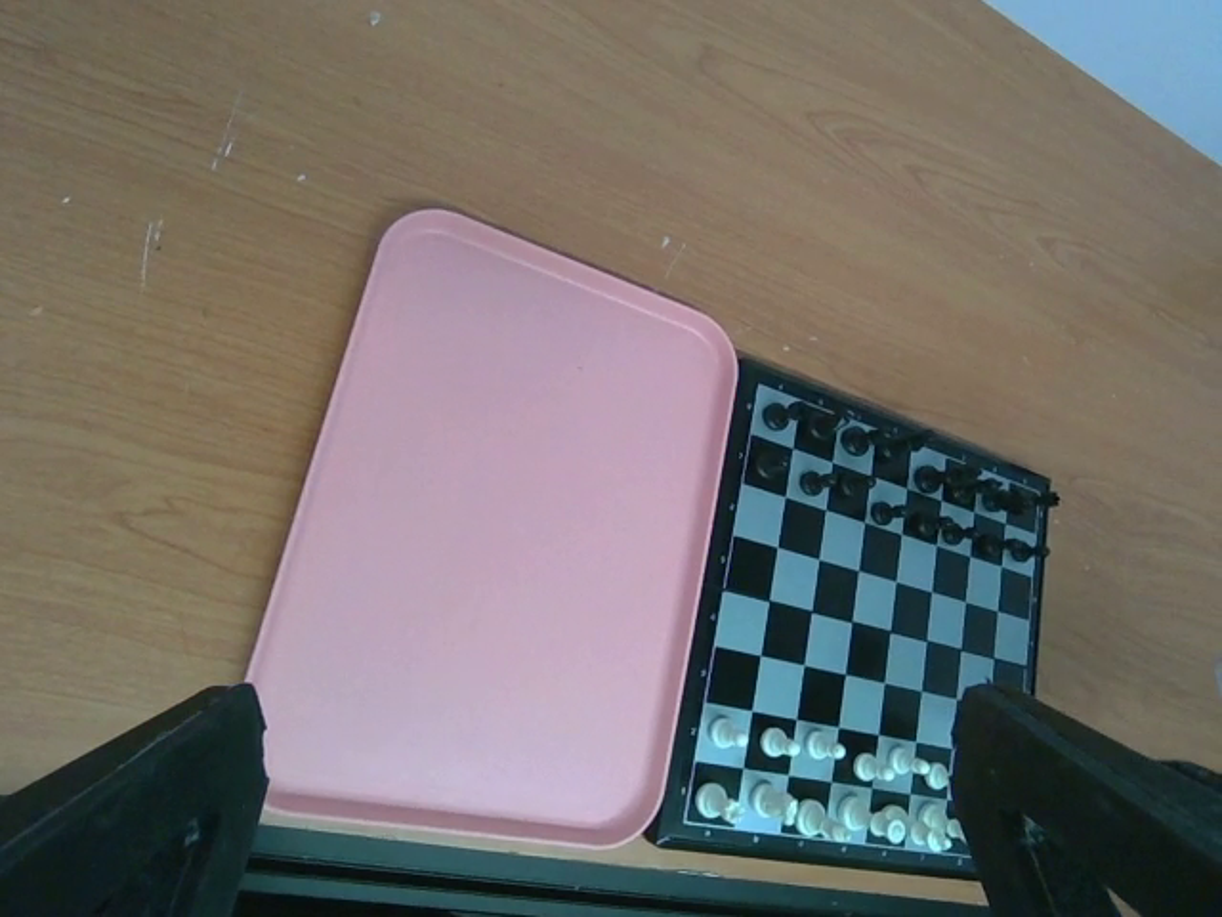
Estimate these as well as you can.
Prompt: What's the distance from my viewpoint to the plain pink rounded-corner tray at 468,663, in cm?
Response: That's 38 centimetres.

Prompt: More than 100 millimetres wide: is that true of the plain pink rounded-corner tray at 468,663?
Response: yes

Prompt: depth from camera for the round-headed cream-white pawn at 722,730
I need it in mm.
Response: The depth is 410 millimetres.

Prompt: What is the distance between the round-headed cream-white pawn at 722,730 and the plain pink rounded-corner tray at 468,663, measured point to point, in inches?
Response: Just about 6 inches.

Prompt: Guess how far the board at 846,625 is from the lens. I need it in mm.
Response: Looks like 460 millimetres.

